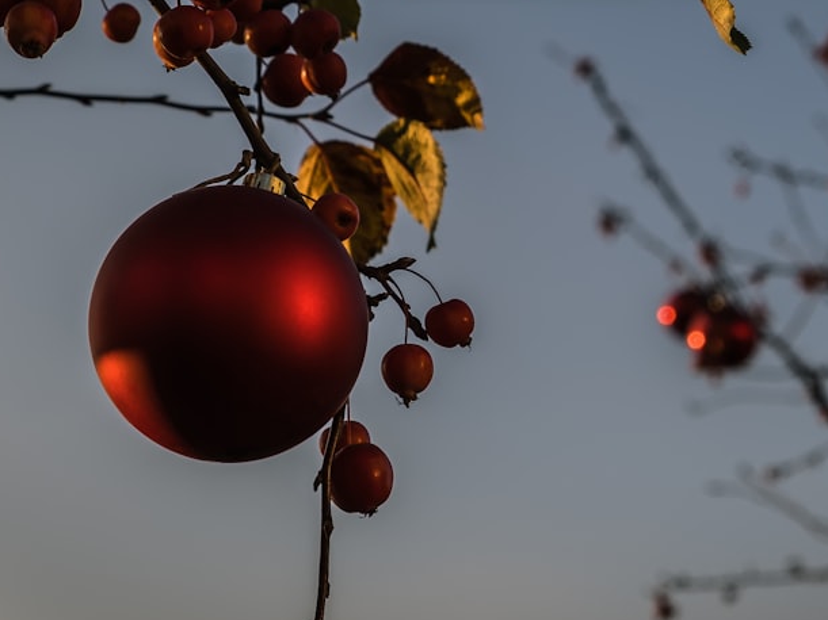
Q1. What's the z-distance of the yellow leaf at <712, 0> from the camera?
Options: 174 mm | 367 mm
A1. 367 mm

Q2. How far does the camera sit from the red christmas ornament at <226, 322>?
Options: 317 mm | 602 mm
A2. 317 mm

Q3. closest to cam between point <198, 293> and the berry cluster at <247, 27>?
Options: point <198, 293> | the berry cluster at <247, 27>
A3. point <198, 293>

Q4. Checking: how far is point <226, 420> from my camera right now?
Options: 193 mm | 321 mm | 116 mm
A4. 321 mm

